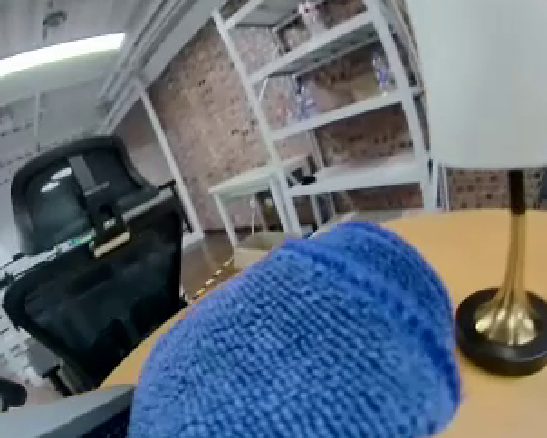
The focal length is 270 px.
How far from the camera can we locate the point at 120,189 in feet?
1.783

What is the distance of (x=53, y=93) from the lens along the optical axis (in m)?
2.659

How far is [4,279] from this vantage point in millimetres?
1556

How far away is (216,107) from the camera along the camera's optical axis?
2.930 metres

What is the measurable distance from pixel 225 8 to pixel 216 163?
1.697 metres

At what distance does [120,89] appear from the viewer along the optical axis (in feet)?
11.142

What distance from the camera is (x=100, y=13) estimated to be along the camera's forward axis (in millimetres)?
2063

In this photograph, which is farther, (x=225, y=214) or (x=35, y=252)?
(x=225, y=214)

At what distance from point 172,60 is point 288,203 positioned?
2.323 m

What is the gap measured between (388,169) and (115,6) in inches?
111.28

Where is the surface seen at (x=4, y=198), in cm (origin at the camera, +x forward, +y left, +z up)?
(284.2, 398.9, 46.2)

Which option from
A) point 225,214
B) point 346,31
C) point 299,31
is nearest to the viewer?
point 346,31

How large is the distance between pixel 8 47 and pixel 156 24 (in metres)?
1.539

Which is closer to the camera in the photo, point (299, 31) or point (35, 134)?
point (299, 31)

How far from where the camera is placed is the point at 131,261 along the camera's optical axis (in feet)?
2.024

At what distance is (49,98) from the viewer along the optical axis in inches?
106.69

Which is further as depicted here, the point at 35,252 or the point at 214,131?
the point at 214,131

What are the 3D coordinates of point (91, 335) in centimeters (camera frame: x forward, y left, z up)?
(56.0, 45.7, -30.8)

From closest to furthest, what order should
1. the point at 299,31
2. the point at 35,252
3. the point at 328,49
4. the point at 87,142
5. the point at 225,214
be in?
the point at 35,252
the point at 87,142
the point at 328,49
the point at 299,31
the point at 225,214

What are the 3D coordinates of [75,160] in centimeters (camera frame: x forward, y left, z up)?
(44.6, 38.2, 13.2)

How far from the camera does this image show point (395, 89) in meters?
1.463

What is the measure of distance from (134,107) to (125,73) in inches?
26.77

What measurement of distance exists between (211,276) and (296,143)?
4.830 ft
